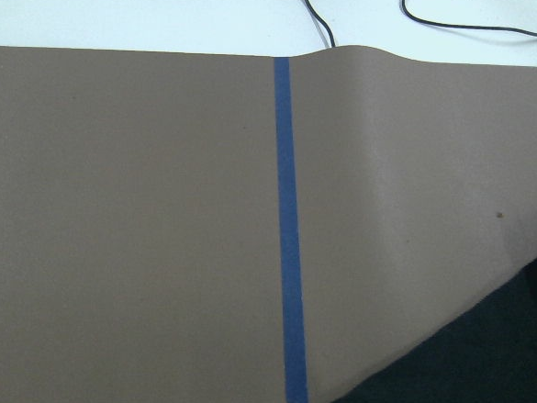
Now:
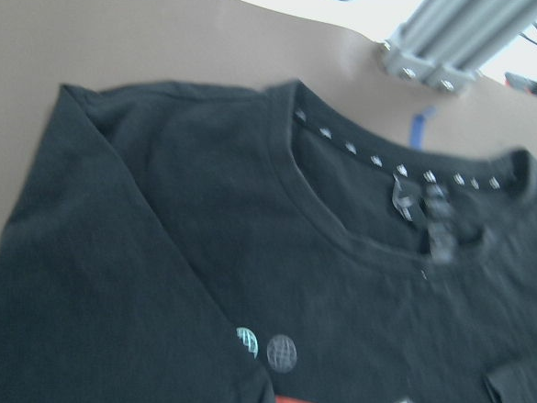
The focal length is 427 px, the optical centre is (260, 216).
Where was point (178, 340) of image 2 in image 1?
out of view
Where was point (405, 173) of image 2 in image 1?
out of view
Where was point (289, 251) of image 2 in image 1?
out of view
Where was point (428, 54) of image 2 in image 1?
out of view
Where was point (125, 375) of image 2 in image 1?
out of view
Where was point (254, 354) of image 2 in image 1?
out of view
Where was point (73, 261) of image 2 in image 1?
out of view
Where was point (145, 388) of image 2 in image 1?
out of view
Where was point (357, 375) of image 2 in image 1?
out of view
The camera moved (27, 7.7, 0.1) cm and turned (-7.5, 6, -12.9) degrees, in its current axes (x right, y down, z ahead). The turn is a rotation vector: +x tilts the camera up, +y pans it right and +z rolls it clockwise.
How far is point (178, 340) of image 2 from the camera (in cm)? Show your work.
In image 1: out of view, so can't triangulate
Estimated depth ≈ 23.3 cm
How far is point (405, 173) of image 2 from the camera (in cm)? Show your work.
In image 1: out of view, so can't triangulate
Estimated depth ≈ 29.9 cm
